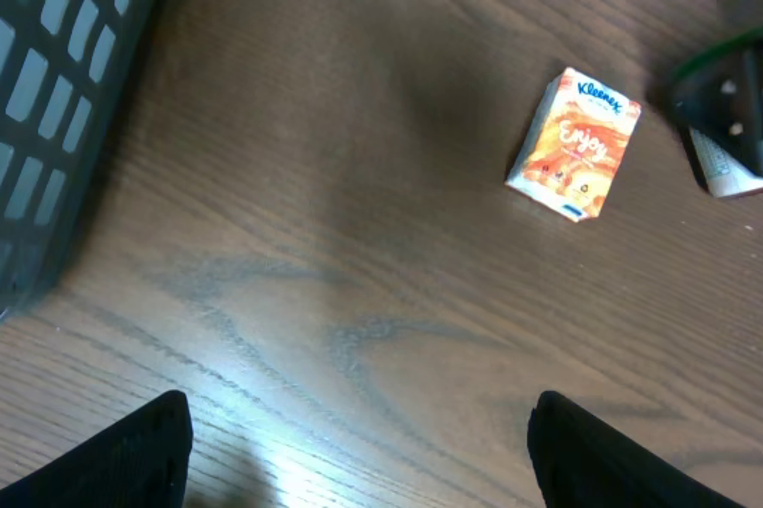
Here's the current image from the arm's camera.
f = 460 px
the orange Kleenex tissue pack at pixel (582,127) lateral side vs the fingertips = right
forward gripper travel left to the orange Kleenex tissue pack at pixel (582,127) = 0.189 meters
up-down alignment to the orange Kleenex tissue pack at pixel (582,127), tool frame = up 0.024 meters
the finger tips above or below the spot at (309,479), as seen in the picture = above
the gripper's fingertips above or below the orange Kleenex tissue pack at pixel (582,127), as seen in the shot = below
